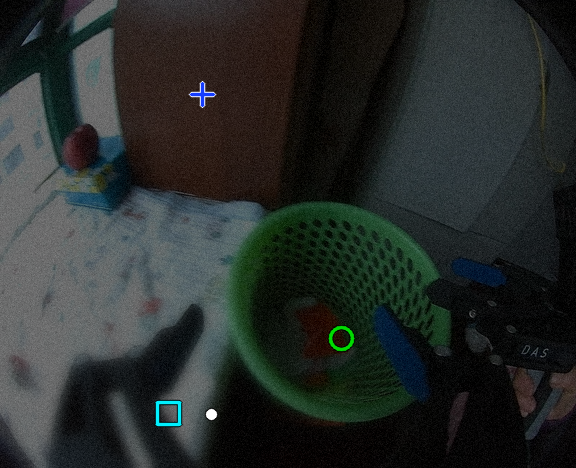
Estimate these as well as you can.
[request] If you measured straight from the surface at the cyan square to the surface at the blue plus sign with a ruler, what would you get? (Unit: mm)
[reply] ~375 millimetres
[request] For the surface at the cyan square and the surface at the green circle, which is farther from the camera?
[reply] The surface at the green circle, it's more distant.
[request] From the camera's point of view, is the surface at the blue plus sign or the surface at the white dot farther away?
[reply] My answer is the surface at the blue plus sign.
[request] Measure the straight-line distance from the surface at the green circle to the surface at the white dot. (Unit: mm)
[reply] About 261 millimetres.
